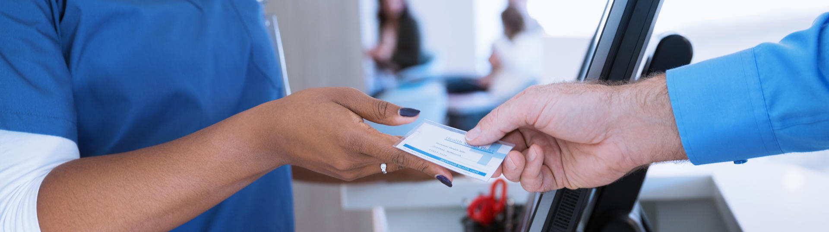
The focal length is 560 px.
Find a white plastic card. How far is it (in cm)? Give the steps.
Pixel: (454, 150)
Edges: (403, 137), (501, 161)
Size in pixels = √((501 - 403)² + (161 - 137)²) = 101 px
Physical size ≈ 8.0 cm
Distance from the camera = focal length · physical size / size in pixels = 560 · 8.0 / 101 = 44.4 cm
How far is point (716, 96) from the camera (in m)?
0.400
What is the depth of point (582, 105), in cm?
43.4
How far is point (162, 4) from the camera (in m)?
0.512
